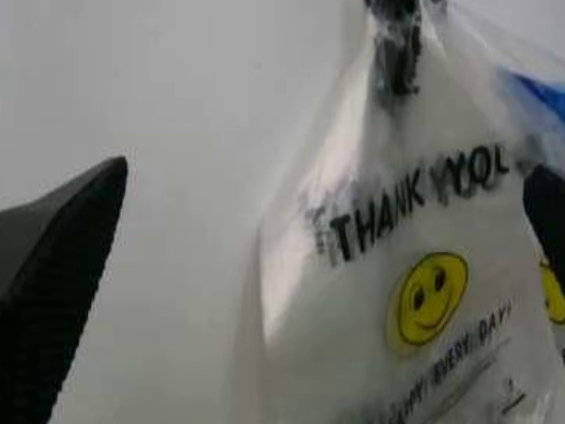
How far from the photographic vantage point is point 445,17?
505 mm

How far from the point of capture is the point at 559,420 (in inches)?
24.81

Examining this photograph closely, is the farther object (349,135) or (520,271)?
(520,271)

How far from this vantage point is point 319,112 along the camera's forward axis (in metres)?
0.459

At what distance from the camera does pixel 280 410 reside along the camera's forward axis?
0.420m

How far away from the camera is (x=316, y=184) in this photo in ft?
1.426

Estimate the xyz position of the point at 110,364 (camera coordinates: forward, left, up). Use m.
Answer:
(0.419, 0.141, -0.094)

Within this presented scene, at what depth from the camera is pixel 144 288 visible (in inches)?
16.62

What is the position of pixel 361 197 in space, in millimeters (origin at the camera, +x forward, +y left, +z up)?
(440, -68, 10)

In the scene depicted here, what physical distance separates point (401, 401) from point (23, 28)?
39.2 cm

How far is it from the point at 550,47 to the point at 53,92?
516mm

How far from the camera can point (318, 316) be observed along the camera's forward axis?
425 millimetres

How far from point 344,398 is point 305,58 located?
0.742ft

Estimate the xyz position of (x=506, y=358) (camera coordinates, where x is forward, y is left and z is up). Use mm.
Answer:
(563, -248, -121)

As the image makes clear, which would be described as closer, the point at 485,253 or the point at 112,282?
the point at 112,282

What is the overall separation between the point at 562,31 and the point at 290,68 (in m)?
0.340

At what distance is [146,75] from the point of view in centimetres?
40.5

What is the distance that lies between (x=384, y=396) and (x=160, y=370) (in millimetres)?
197

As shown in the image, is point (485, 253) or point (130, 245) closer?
point (130, 245)

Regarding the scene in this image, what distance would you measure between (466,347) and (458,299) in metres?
0.040

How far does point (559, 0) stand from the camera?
1.837 feet
